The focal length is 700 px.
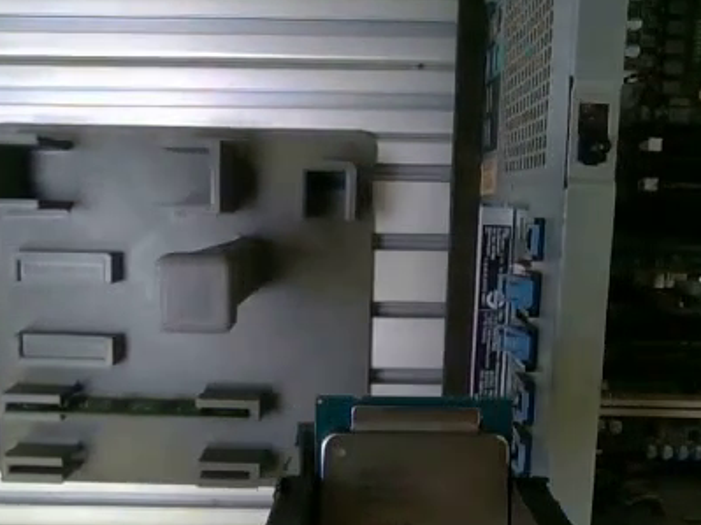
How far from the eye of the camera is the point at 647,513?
13.13 inches

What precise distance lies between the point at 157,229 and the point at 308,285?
9.1 centimetres

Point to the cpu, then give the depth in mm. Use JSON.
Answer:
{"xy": [408, 513], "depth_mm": 155}

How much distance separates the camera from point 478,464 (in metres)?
0.15

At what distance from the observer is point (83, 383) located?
402mm

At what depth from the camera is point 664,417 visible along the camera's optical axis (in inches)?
14.98

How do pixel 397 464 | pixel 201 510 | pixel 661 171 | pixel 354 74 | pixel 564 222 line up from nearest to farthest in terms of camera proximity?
pixel 397 464 < pixel 564 222 < pixel 661 171 < pixel 354 74 < pixel 201 510

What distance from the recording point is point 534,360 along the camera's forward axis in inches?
9.95

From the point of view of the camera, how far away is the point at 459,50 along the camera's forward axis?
1.237 ft

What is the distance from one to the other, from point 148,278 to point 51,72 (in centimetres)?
12.7

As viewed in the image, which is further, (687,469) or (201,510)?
(201,510)

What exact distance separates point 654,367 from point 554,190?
0.19 metres

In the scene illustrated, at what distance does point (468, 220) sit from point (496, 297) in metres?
0.04

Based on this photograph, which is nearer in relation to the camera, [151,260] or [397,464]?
[397,464]

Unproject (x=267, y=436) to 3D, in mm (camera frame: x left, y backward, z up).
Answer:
(48, -403, -102)

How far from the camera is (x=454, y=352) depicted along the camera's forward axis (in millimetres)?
387

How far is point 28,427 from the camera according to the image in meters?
0.40

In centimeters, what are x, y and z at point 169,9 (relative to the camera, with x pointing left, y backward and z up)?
(10.1, -39.1, 14.1)
